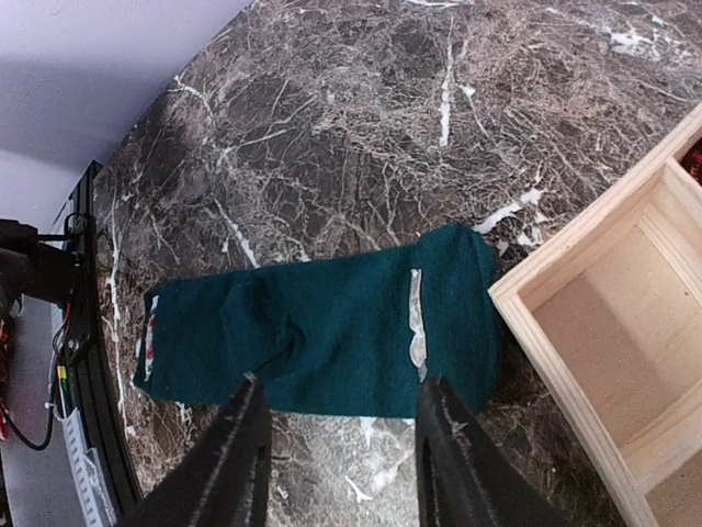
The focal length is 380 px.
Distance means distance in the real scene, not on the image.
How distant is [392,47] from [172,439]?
319 mm

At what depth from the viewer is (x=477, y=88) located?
0.194m

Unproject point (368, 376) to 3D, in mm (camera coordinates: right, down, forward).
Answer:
(13, 52, 171)

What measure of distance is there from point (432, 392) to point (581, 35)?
0.231 m

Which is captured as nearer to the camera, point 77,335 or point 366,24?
point 366,24

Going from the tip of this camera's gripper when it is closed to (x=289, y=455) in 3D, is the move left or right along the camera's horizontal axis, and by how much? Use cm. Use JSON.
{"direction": "left", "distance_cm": 2.9}

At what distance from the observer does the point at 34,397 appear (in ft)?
1.240

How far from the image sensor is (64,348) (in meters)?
0.340

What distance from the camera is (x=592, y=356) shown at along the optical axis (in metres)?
0.129

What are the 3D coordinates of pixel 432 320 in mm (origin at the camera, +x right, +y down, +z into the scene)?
(39, 23, 154)

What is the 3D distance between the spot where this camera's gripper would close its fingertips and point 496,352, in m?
0.076

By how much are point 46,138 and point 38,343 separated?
296 mm

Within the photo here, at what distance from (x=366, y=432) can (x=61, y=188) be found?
0.601m

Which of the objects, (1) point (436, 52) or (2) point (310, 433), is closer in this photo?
(2) point (310, 433)

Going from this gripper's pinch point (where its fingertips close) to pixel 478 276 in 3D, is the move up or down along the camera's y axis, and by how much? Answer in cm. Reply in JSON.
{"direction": "up", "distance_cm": 2.5}

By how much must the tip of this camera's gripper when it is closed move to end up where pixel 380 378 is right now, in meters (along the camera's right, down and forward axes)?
(0.017, 0.023, 0.088)

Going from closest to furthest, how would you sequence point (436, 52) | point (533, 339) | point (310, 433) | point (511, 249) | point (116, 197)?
point (533, 339), point (511, 249), point (310, 433), point (436, 52), point (116, 197)

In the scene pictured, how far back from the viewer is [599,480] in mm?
111

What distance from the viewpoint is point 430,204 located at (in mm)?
188

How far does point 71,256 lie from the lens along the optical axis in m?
0.350

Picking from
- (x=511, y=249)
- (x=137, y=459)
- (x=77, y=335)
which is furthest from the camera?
(x=77, y=335)

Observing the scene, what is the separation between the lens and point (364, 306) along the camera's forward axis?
0.180 m

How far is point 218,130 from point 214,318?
0.179m

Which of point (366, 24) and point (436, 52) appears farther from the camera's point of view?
point (366, 24)

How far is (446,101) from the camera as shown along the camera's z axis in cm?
20.1

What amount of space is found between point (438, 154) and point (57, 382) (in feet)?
1.514

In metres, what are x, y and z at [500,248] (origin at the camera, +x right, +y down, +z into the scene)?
(0.074, -0.007, 0.164)
